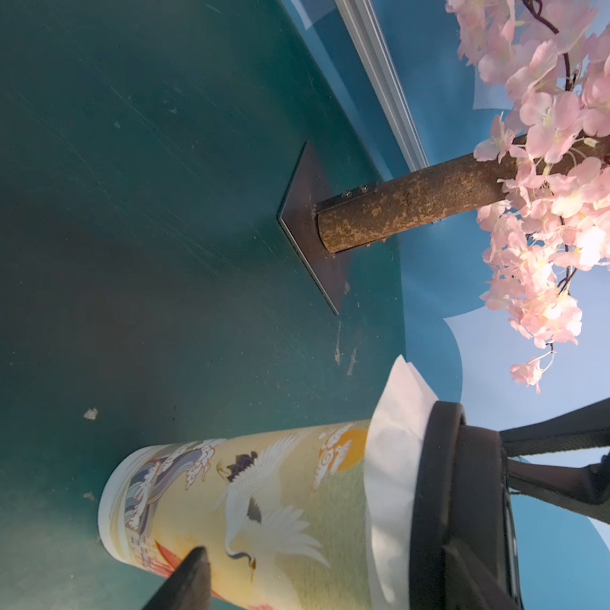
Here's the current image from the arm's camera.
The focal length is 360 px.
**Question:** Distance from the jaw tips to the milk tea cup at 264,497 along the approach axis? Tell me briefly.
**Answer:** Approximately 2.8 centimeters.

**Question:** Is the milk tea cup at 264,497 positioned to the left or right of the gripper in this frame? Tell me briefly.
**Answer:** Going by the photo, left.

